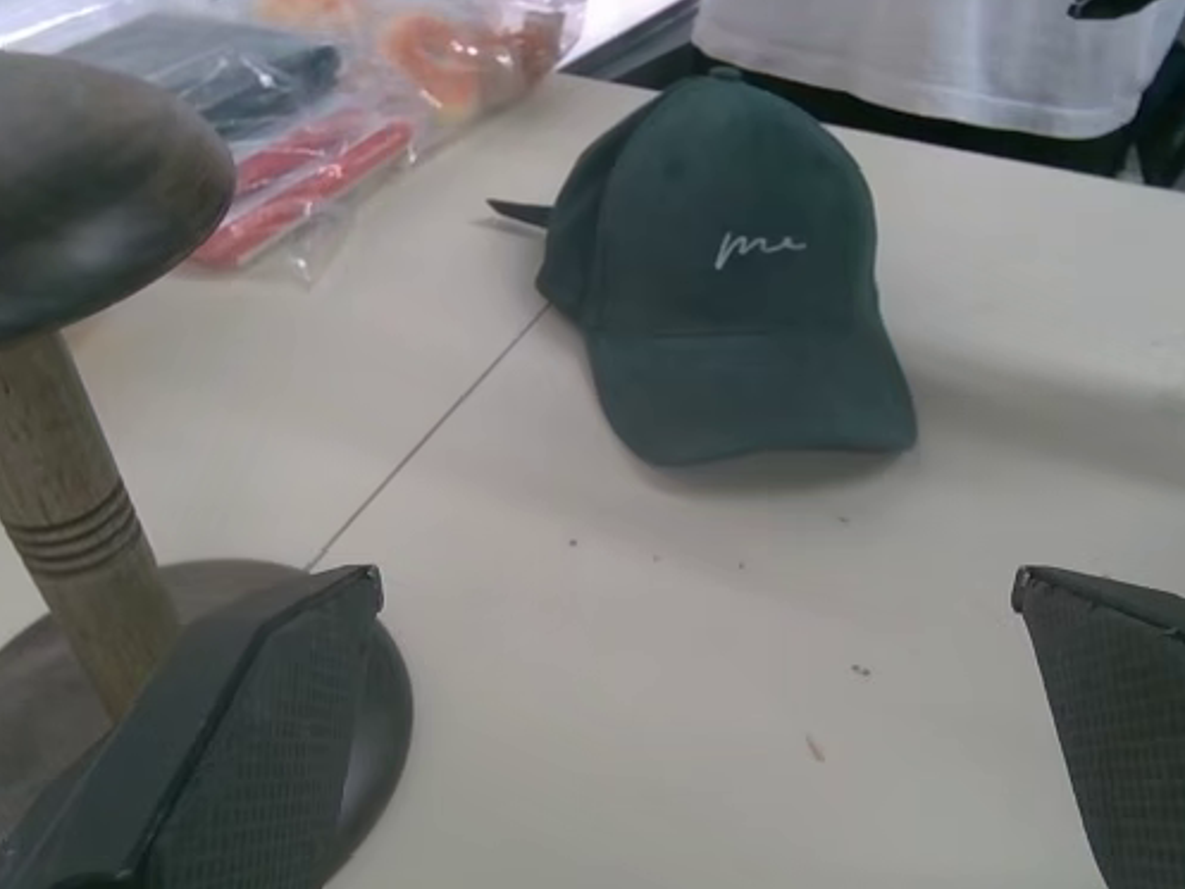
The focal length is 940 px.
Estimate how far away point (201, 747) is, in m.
0.06
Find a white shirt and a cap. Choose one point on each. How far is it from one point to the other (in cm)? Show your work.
White shirt: at (952, 34), depth ≈ 75.3 cm
Cap: at (737, 272), depth ≈ 44.8 cm
Offset across the image ≈ 34.9 cm
Depth offset = 75.3 − 44.8 = 30.5 cm
Distance = √(offset across the image² + depth offset²) = √(34.9² + 30.5²) = 46.3 cm
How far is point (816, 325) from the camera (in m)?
0.46
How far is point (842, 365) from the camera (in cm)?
44.3
